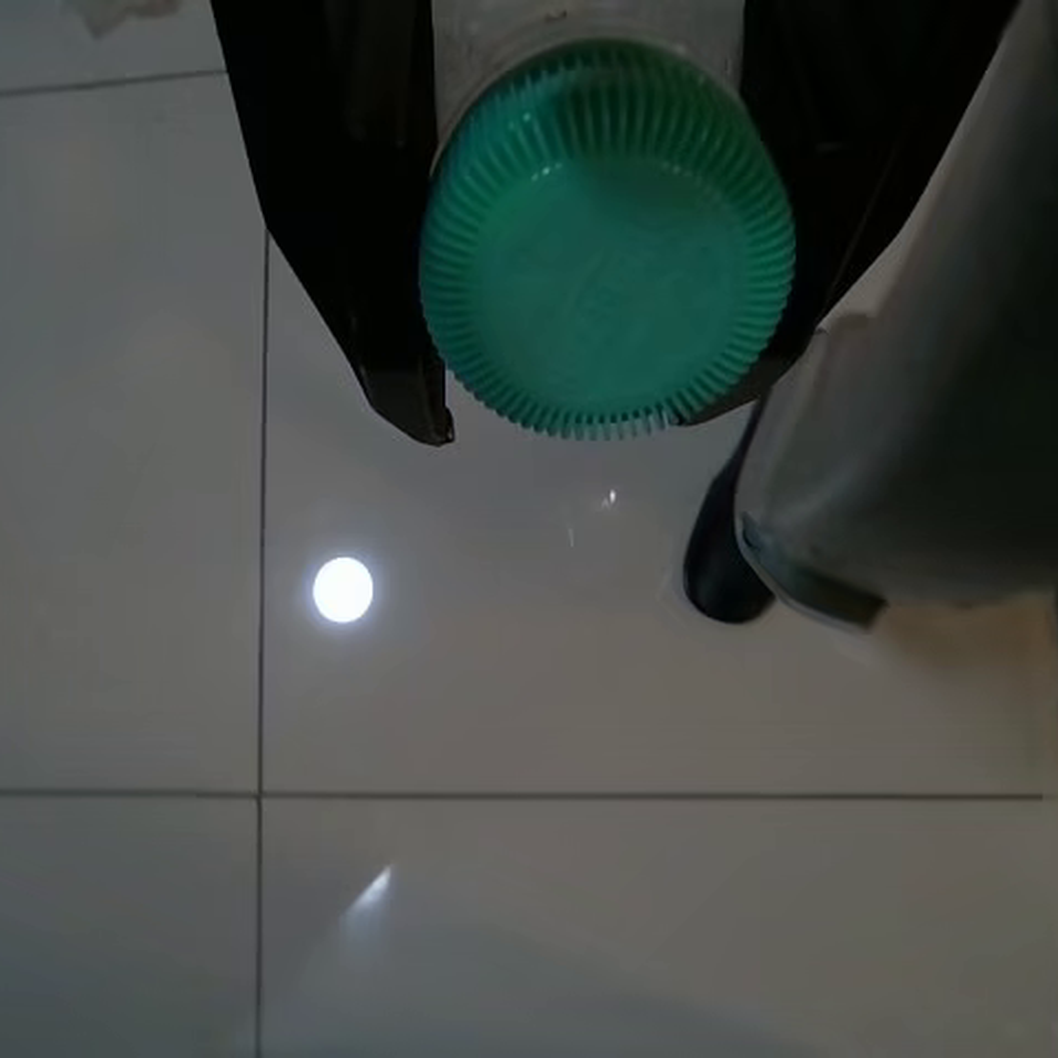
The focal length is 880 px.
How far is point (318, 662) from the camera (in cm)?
57.5
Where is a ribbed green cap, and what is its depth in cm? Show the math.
Position in the image: (607, 236)
Edge pixels: (422, 238), (794, 238)
Size in the image = 794 - 422 = 372 px
True size ~ 3.0 cm
Depth = focal length * true size / size in the image = 880 * 3.0 / 372 = 7.1 cm
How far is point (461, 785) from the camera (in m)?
0.559
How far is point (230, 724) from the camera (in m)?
0.582
